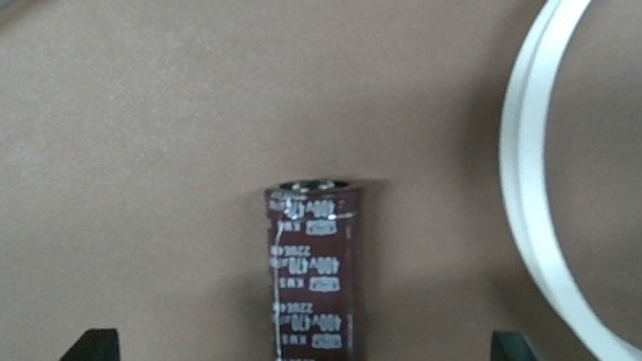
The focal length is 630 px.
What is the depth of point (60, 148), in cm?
20.6
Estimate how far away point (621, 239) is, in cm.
19.9
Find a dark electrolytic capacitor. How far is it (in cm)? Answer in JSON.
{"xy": [312, 213], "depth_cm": 17.5}
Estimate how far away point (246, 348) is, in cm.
20.6
